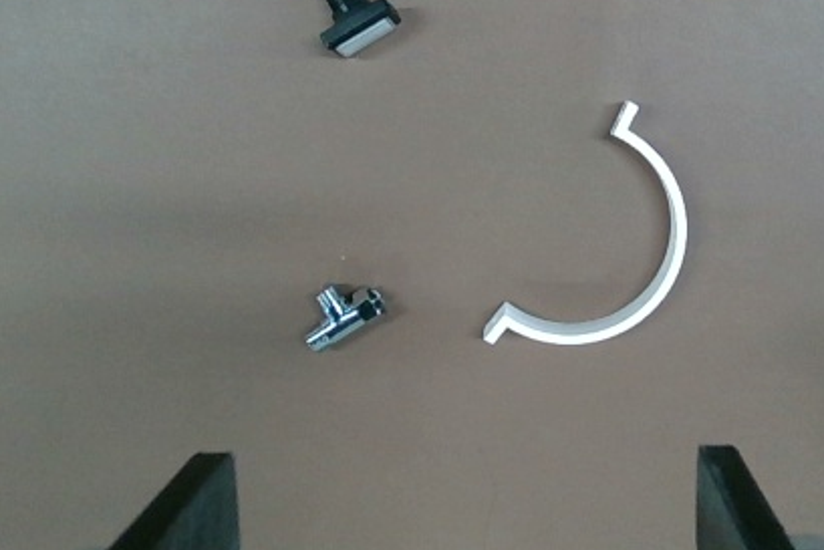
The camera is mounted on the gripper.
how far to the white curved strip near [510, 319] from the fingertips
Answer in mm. Roughly 382 mm.
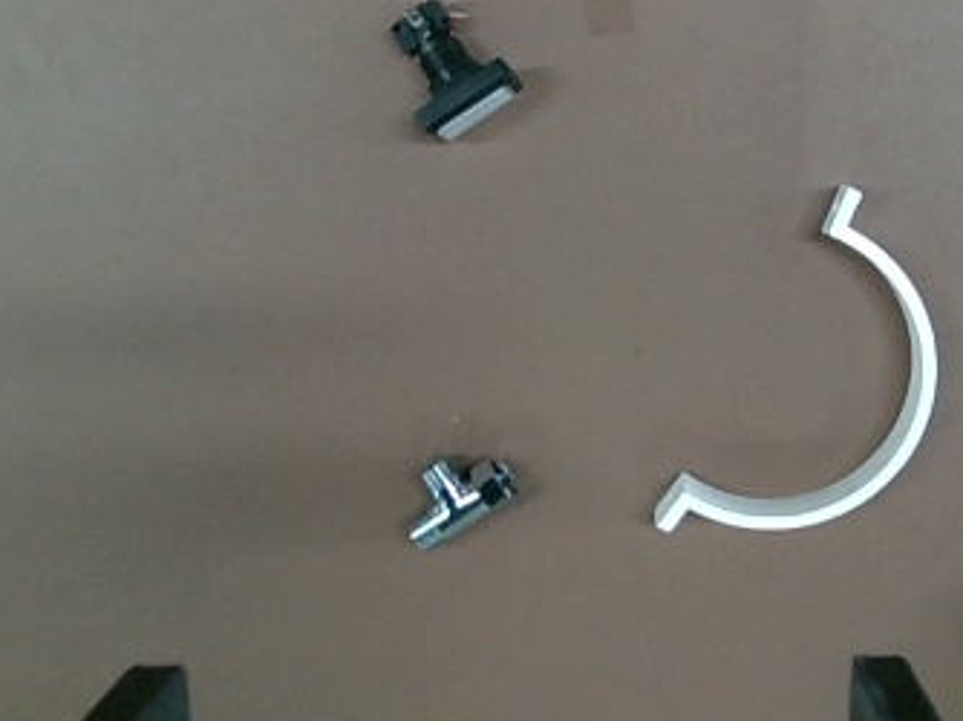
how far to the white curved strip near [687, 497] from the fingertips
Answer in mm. Roughly 400 mm.
